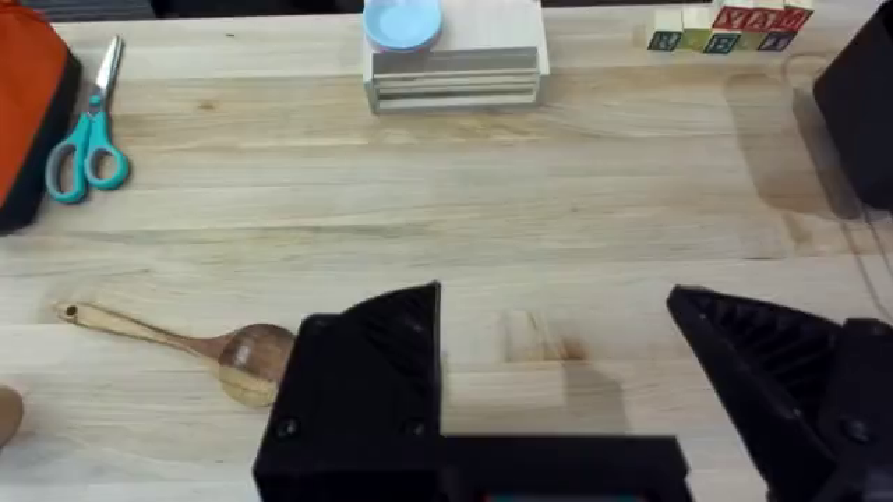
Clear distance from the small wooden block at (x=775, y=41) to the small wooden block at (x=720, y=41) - 3.0 centimetres
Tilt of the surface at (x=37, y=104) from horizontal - 62°
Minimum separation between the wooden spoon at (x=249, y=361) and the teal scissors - 10.8 centimetres
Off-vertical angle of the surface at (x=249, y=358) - 84°
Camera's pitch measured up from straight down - 21°
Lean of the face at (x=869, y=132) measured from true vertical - 5°
